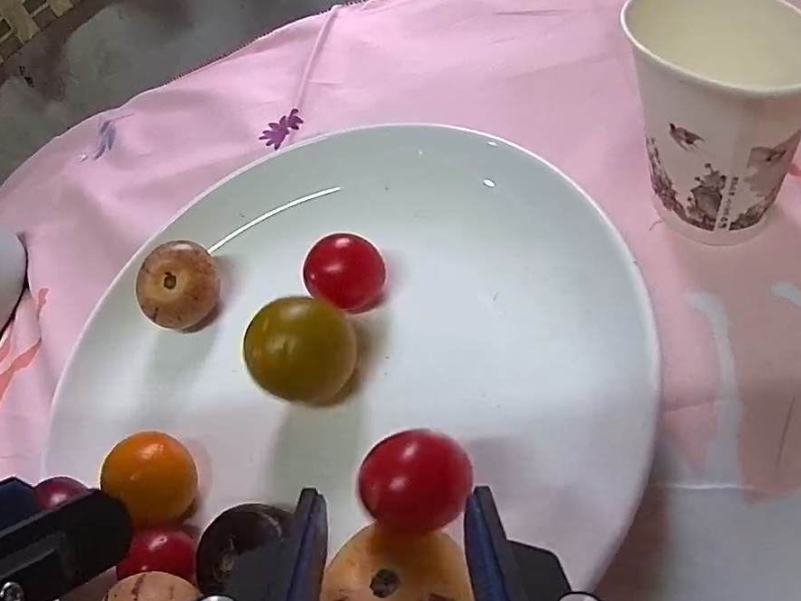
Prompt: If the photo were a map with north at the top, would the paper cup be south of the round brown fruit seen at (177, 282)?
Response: no

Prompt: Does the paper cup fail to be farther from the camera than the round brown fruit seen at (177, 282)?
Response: yes

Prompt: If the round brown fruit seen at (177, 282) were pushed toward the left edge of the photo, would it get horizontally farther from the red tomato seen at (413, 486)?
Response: yes

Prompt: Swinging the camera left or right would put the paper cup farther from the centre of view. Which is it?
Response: left

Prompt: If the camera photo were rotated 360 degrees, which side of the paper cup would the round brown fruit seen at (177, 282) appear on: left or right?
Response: left

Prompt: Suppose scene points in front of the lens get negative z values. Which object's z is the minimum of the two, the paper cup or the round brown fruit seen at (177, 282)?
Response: the round brown fruit

